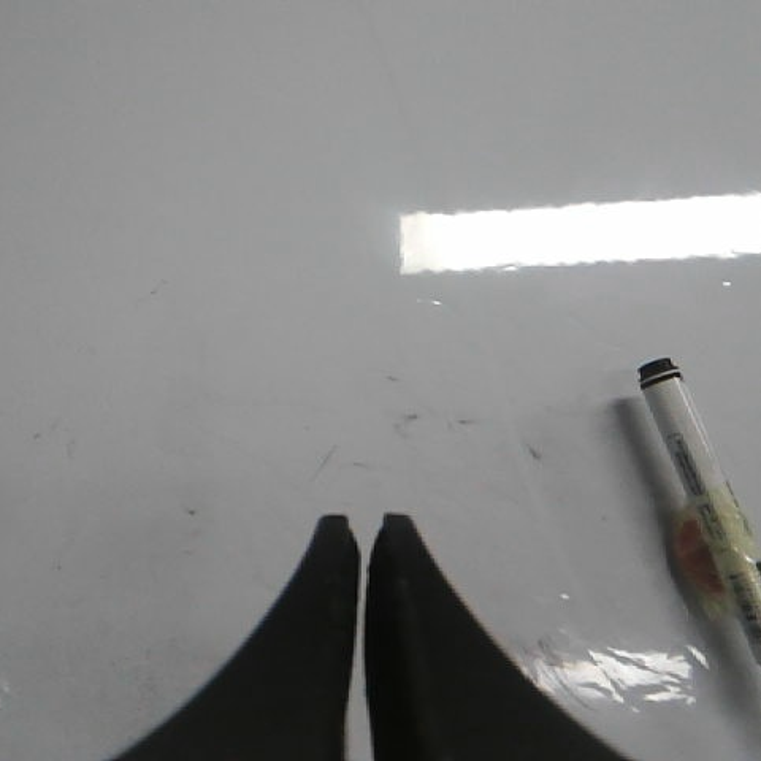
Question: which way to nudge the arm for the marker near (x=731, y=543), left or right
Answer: Right for the marker near (x=731, y=543).

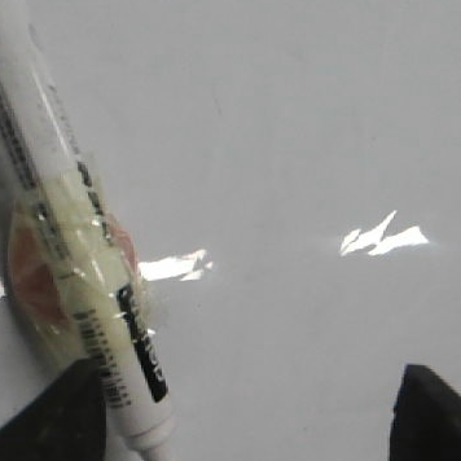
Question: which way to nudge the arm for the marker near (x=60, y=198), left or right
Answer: Left for the marker near (x=60, y=198).

